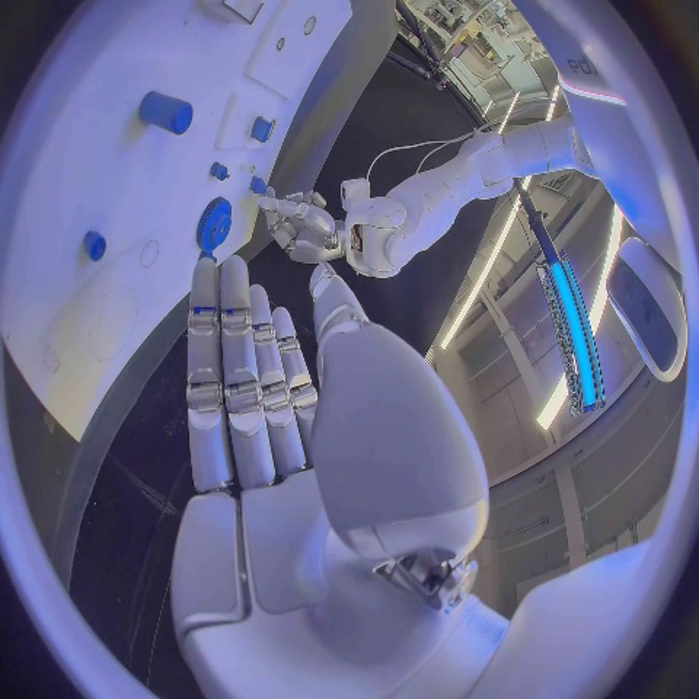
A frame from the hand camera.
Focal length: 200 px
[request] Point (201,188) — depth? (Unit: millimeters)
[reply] 154
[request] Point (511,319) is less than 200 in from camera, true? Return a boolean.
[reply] true
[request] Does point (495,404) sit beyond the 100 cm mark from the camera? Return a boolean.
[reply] true
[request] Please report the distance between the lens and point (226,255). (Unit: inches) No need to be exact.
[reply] 12
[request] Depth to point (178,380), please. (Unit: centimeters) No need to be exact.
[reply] 60
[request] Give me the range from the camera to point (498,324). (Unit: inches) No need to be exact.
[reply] 80
